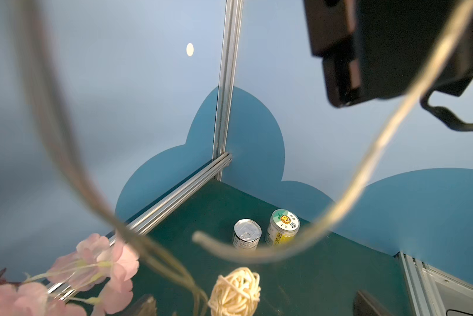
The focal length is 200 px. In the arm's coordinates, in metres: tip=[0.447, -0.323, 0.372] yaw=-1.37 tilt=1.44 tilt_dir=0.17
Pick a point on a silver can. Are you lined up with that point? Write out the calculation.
Silver can: at (246, 234)
Where the gripper would land, going straight down: below the picture
Error right in the picture ≈ 0.040 m
Error up in the picture ≈ 0.303 m
Picture right, in the arm's axes = (cos(yaw), sin(yaw)) = (cos(-1.37), sin(-1.37)) = (0.199, -0.980)
Picture up, in the arm's axes = (-sin(yaw), cos(yaw)) = (0.980, 0.199)
Move = error right × picture right + error up × picture up = 0.040 × (0.199, -0.980) + 0.303 × (0.980, 0.199) = (0.305, 0.021) m
New position = tip + move = (0.447, -0.323) + (0.305, 0.021) = (0.752, -0.302) m
Length of the move = √(0.305² + 0.021²) = 0.306 m
Lined up (within 0.02 m)? 0.306 ≥ 0.02, so no
